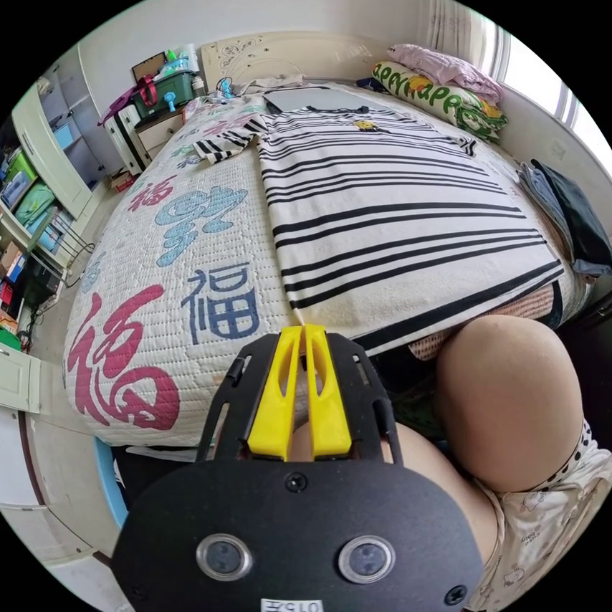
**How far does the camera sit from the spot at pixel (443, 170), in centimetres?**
39.4 centimetres, roughly.

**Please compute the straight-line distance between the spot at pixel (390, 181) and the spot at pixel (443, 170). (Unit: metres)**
~0.225 metres

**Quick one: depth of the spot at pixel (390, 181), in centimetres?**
34.8 centimetres from the camera.

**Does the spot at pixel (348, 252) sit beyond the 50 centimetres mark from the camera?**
No.

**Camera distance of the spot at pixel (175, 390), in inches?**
Estimated at 7.9 inches.

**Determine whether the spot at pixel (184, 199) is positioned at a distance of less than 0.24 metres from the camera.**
No.

